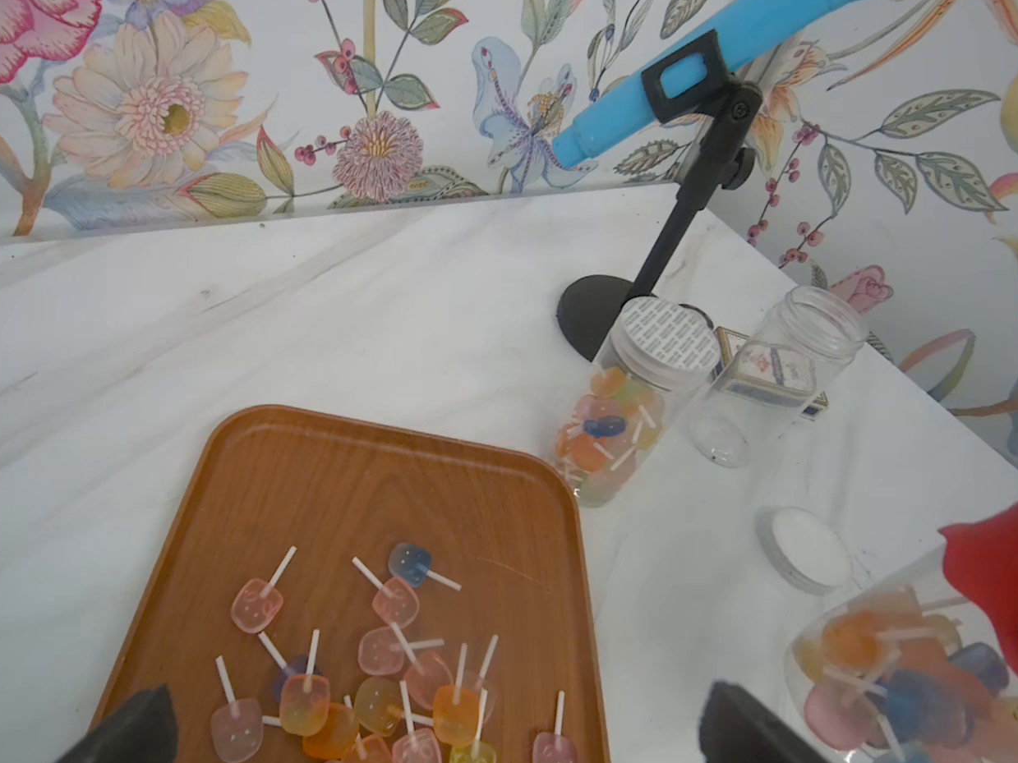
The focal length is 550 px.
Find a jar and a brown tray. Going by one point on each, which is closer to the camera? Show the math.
Jar: pixel (654, 363), depth: about 27.2 cm
Brown tray: pixel (336, 486), depth: about 32.1 cm
Comparison: 27.2 < 32.1
Closer to the camera: jar
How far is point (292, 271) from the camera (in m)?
0.435
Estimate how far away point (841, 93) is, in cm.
61.7
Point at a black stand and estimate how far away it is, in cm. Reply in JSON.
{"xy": [725, 99], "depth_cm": 35.9}
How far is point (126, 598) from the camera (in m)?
0.262
